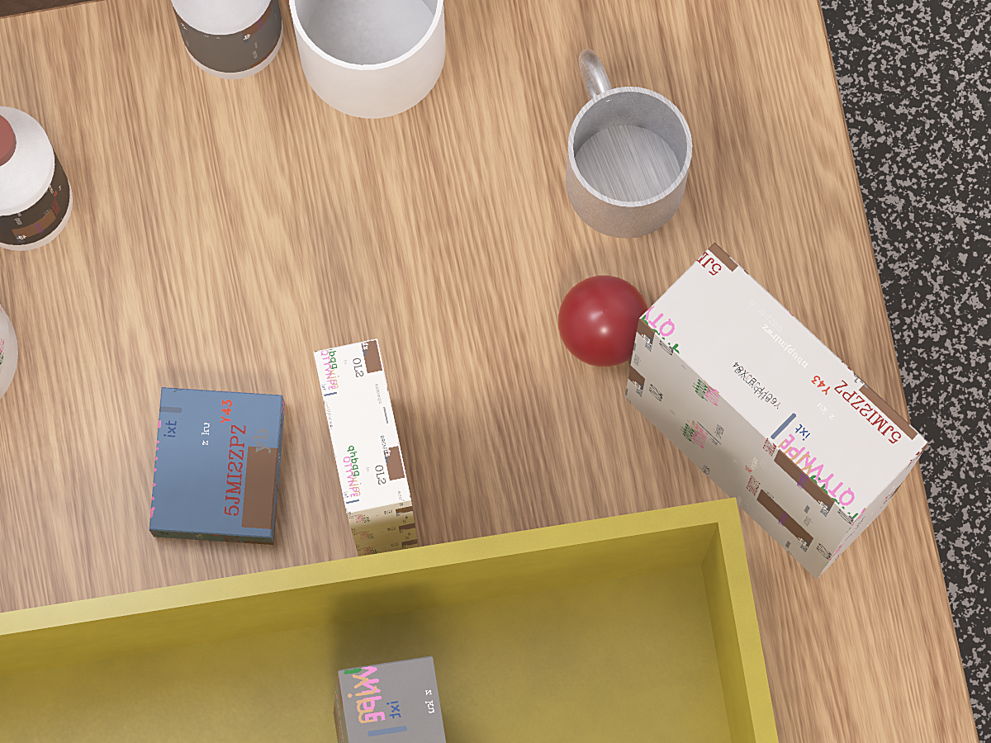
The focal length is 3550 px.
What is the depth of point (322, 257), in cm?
216.1
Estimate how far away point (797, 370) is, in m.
1.92
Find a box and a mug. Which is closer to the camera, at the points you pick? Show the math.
Box: at (367, 447), depth ≈ 195.8 cm
Mug: at (625, 156), depth ≈ 216.9 cm
Comparison: 195.8 < 216.9
Closer: box
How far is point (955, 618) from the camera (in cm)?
281.0
